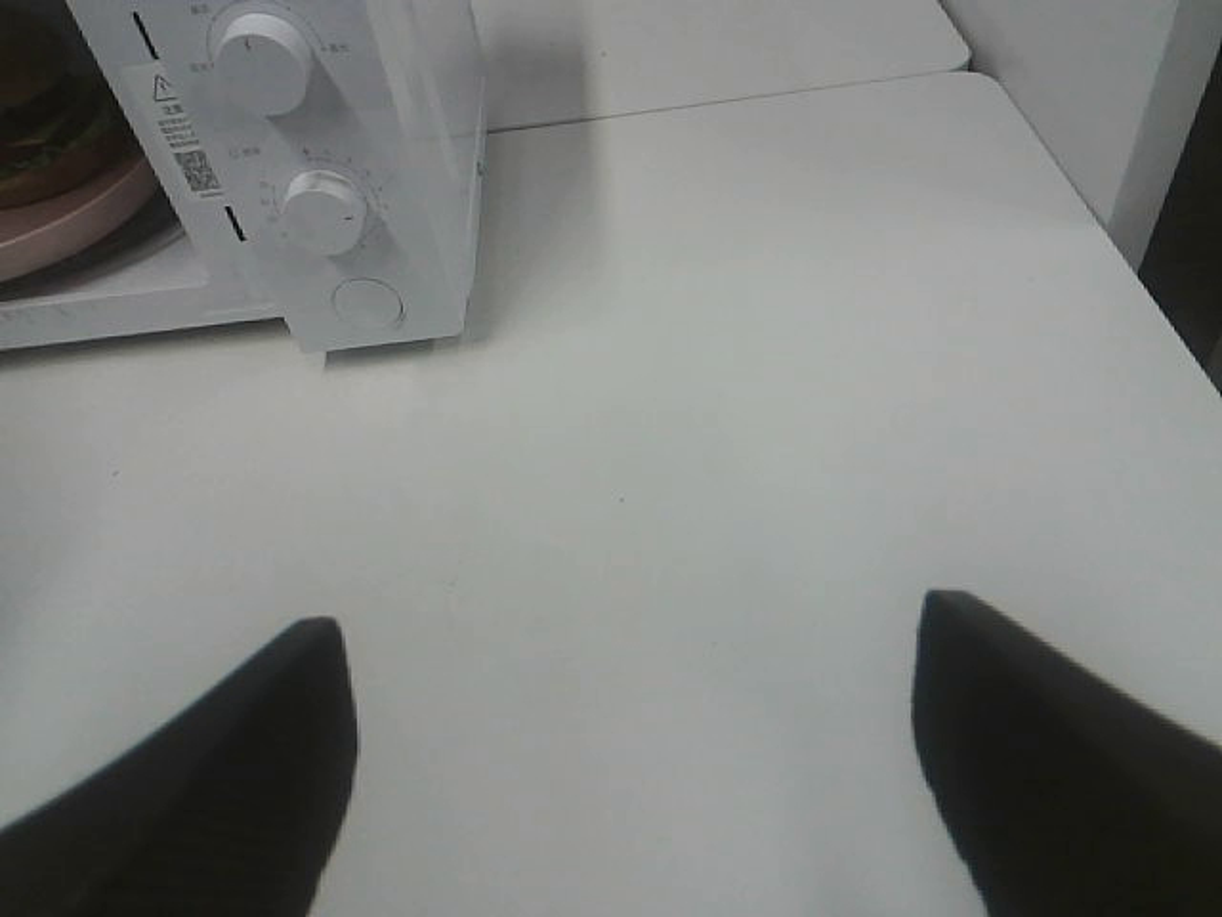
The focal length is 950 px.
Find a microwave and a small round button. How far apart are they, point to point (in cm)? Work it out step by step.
Microwave: pixel (281, 153), depth ≈ 43.0 cm
Small round button: pixel (325, 211), depth ≈ 43.3 cm
Difference in the image plane ≈ 3.1 cm
Depth difference = 43.3 - 43.0 = 0.3 cm
Total distance = sqrt(difference in the image plane^2 + depth difference^2) = sqrt(3.1^2 + 0.3^2) = 3.1 cm
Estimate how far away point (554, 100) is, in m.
0.68
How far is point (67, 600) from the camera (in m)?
0.43
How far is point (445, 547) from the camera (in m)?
0.43
